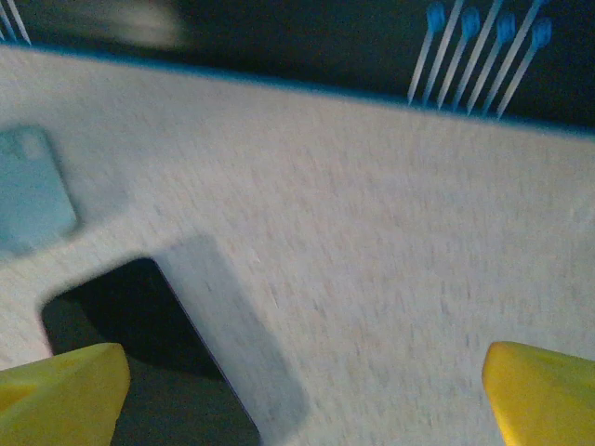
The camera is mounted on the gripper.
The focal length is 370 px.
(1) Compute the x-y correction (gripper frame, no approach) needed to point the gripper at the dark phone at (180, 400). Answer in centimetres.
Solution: left by 6.2, down by 9.0
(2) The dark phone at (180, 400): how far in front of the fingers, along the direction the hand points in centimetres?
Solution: 5.9
